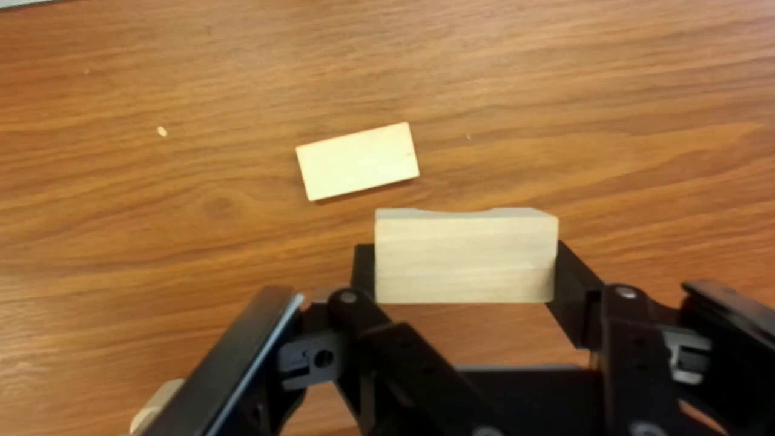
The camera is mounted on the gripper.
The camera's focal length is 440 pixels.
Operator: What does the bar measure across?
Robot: About 3.0 cm
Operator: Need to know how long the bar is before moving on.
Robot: About 6.0 cm
